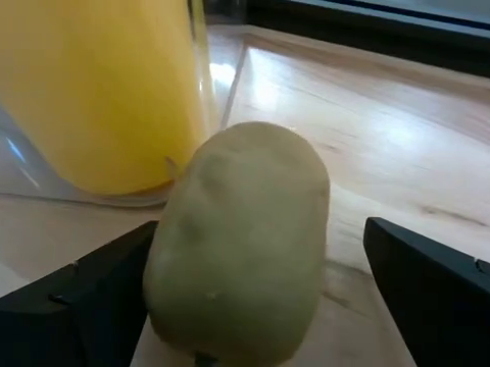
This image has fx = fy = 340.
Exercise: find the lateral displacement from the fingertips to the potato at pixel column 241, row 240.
left 0.010 meters
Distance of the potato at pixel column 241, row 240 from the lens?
0.077 meters
